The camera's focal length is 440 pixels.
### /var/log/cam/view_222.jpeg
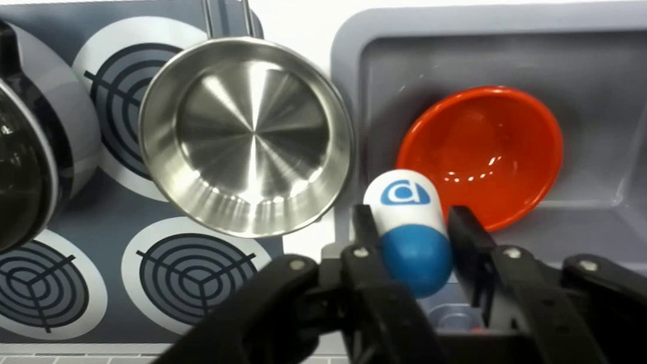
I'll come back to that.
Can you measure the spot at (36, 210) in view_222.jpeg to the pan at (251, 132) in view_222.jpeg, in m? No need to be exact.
about 0.12m
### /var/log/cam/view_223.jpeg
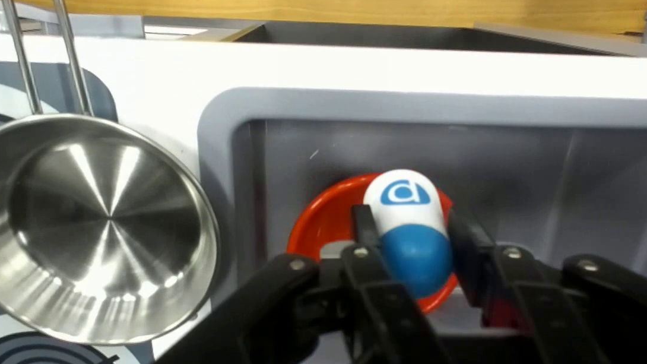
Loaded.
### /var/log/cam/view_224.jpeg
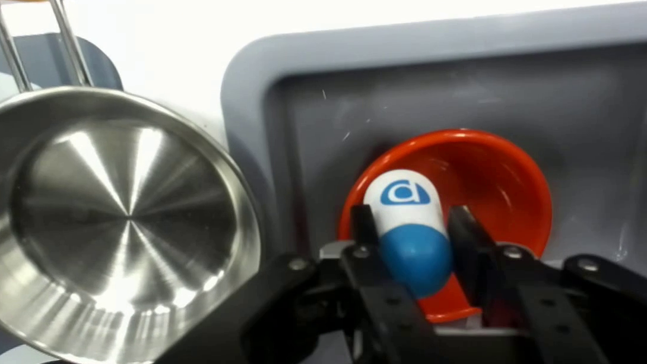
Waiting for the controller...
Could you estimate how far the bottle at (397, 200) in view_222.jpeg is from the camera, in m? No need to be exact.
about 0.17m
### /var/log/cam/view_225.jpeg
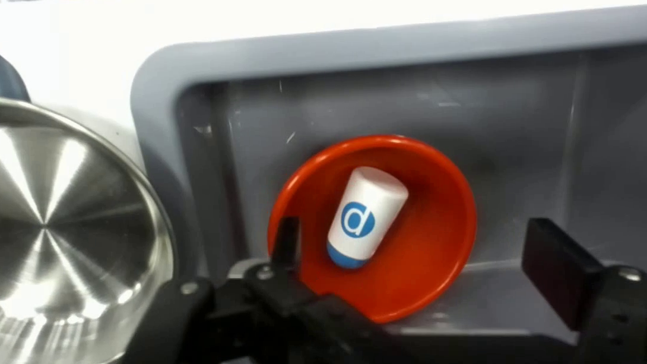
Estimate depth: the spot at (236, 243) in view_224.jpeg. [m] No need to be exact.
about 0.19m
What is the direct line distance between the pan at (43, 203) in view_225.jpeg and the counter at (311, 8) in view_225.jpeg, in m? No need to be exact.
about 0.14m
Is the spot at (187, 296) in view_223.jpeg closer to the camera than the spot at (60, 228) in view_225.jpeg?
no
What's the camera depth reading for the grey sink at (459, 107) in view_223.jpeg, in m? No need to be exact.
about 0.21m
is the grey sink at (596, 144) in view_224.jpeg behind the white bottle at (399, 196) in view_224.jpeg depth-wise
yes
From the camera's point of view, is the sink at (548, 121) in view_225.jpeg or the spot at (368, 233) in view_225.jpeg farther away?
the sink at (548, 121) in view_225.jpeg
